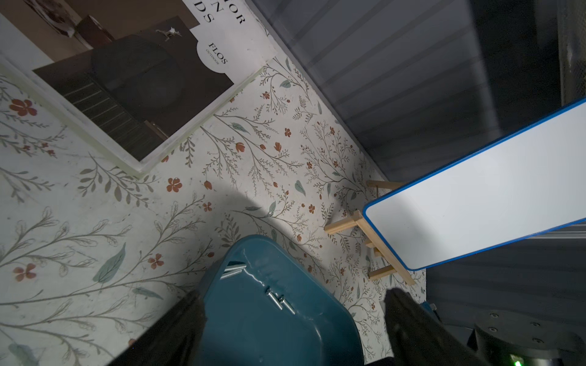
wrist frame vert delta from the gripper axis to the book located at (133, 79) (centimeters) = 8.2 up
jaw tip to the wooden easel located at (375, 243) distance (centimeters) = 31.0
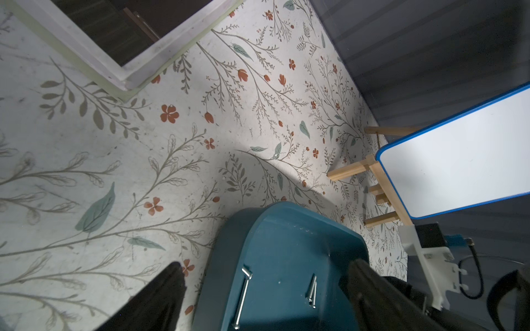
jaw tip to the wooden easel located at (383, 191) distance (centimeters) = 28.8
